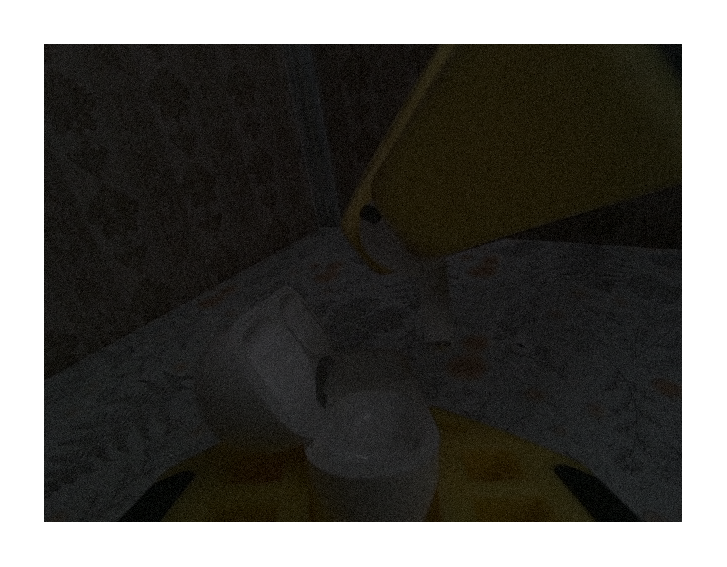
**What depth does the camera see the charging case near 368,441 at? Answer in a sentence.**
The charging case near 368,441 sits about 2.4 inches away.

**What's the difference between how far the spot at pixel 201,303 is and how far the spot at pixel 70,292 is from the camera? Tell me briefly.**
Roughly 4.3 inches.

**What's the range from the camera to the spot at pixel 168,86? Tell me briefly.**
22.1 inches from the camera.

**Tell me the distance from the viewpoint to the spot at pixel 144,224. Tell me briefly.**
About 21.9 inches.

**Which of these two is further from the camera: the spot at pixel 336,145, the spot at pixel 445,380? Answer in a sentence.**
The more distant is the spot at pixel 336,145.

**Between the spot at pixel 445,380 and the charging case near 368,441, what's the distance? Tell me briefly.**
Best guess: 12.6 inches.

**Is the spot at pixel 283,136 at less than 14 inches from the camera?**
no

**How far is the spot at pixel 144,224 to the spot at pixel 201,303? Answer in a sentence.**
I get 5.5 inches.

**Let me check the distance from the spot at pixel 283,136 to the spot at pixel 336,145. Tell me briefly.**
Around 4.4 inches.

